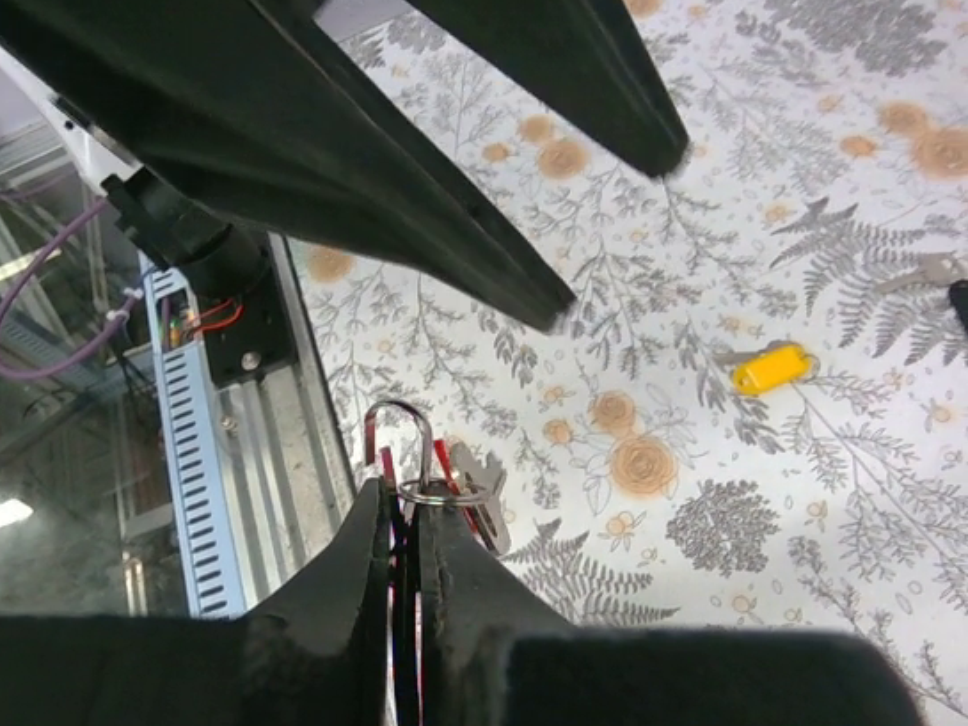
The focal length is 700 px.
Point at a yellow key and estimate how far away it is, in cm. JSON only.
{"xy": [780, 366], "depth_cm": 43.9}
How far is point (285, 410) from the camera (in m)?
0.52
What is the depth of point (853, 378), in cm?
43.1
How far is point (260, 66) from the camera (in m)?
0.09
